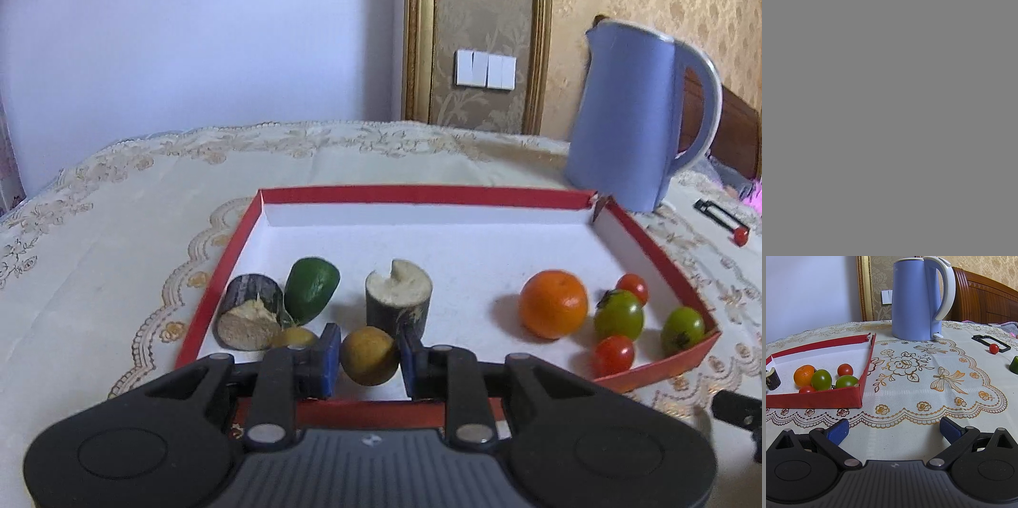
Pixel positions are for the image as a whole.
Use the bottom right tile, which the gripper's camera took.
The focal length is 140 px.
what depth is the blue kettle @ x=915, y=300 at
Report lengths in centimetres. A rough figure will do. 31 centimetres
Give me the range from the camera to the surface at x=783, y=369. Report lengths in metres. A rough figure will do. 0.29 metres
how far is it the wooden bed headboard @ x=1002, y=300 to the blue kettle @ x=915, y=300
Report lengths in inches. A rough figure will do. 45 inches
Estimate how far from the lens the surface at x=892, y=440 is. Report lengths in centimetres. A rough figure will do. 14 centimetres
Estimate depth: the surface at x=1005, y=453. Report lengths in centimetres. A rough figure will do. 5 centimetres
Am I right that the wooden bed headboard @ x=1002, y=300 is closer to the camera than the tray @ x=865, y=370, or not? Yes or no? No
